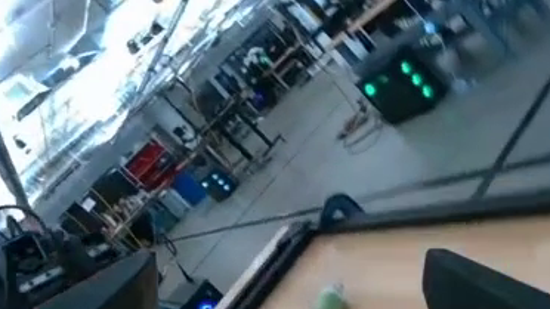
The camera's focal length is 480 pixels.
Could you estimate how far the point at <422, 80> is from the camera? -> 3.577 m.
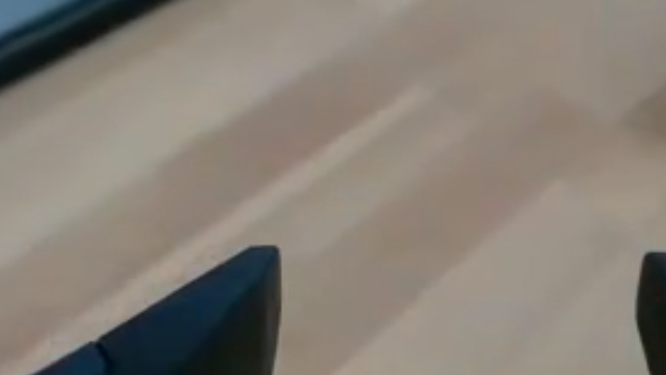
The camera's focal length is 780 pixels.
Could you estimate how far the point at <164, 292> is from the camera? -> 0.359 m.
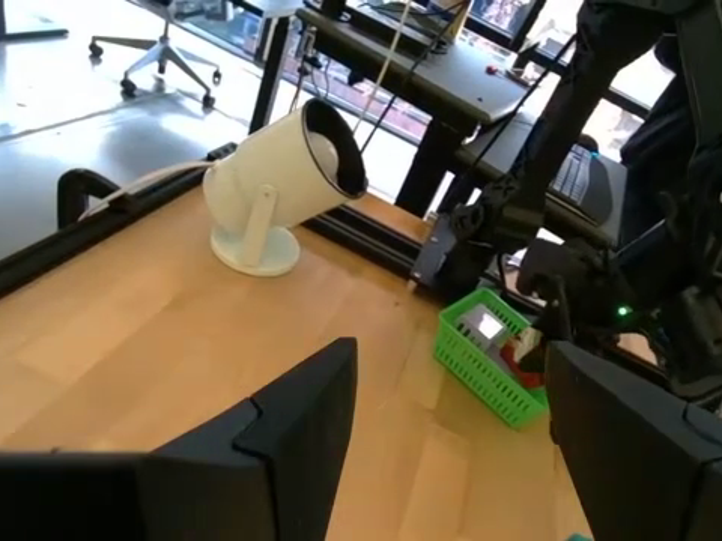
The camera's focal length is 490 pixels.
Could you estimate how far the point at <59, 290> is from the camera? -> 0.458 m.
